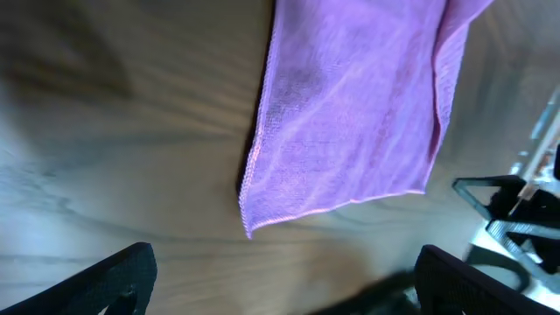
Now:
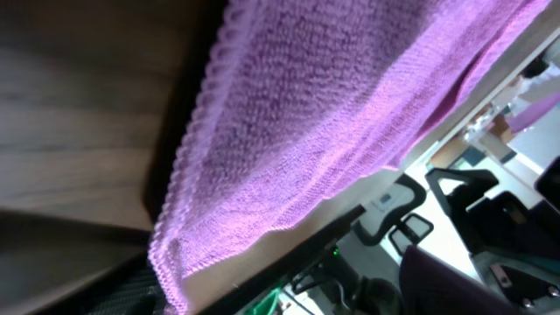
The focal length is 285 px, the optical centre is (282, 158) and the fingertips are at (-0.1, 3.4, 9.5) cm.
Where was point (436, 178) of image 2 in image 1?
[465, 188]
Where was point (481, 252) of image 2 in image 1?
[495, 221]
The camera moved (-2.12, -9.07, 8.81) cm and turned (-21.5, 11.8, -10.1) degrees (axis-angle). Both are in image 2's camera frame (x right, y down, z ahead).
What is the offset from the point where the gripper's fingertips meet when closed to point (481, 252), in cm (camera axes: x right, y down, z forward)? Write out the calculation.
In image 1: (495, 221)
Lens distortion: small
Corrected for the turn = (495, 221) rotated by (21.5, -11.8, 10.1) degrees = (407, 139)
Disparity in y = 139 - 252 = -113 px
Pixels from centre = 139 - 158 = -19 px
Depth = (focal length · move down - pixels from centre · move ahead) / disparity = (285 · (-9.07) - (-19) · 8.81) / (-113) = (-2584.95 - (-167.39)) / (-113) = -2417.56 / (-113) = 21.4 cm
Right of the camera ≈ 15.2 cm
Down from the camera ≈ 7.1 cm
Offset = (right, down, depth) - fingertips = (15.2, 7.1, 21.4) - (-0.1, 3.4, 9.5) = (15.3, 3.7, 11.9) cm
Would the fingertips close on that exact spot? no
